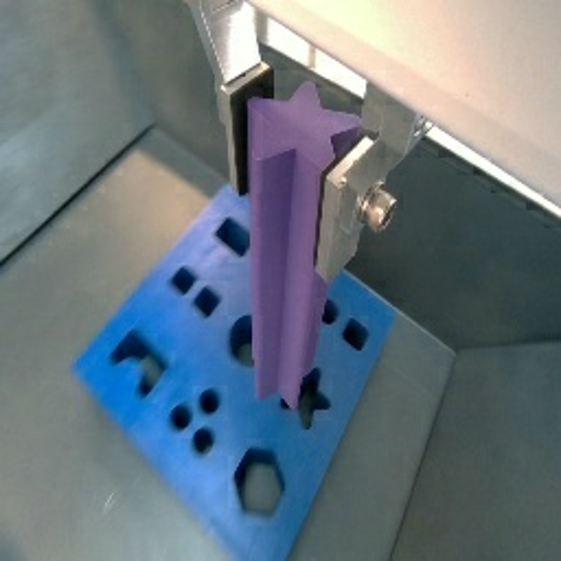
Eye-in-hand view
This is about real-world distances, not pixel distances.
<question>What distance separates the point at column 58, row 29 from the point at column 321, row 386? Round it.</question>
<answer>Looks like 19 inches.</answer>
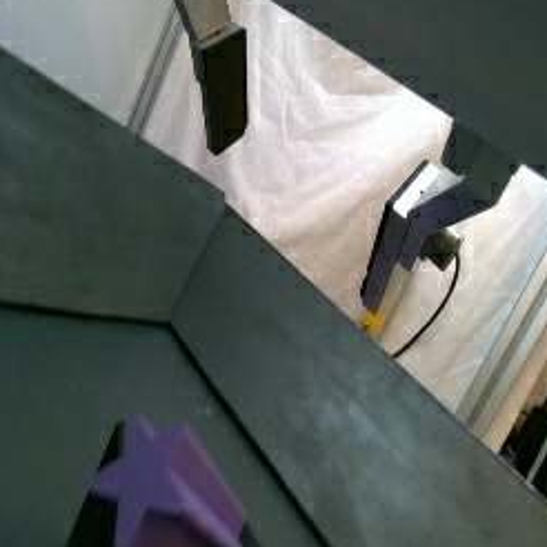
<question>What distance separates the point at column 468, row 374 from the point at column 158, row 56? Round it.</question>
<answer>Looks like 37 inches.</answer>
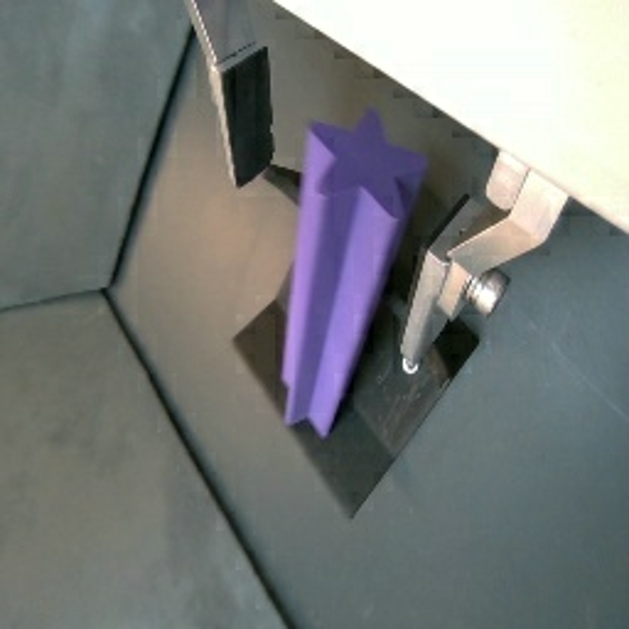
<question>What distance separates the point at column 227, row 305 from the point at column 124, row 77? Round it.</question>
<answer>Looks like 7 inches.</answer>
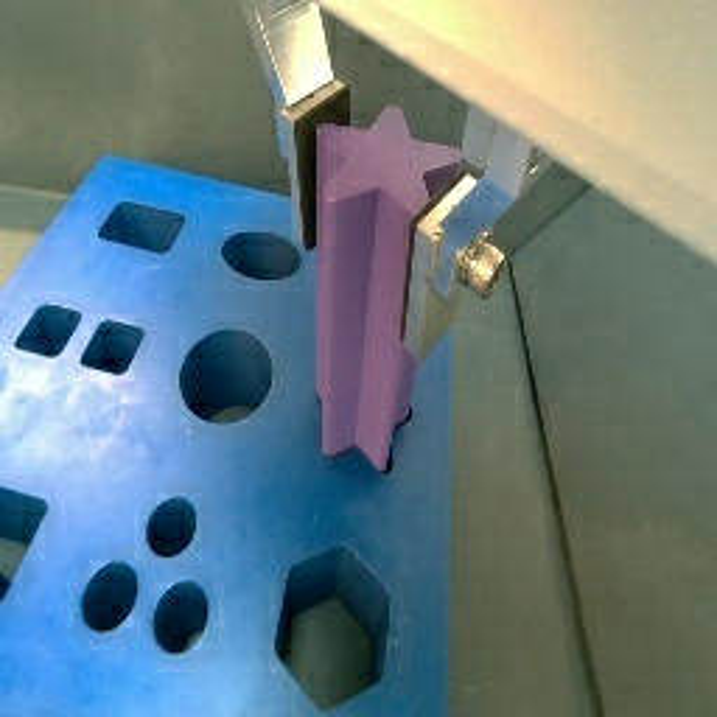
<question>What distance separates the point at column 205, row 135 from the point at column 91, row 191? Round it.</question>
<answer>Looks like 3 inches.</answer>
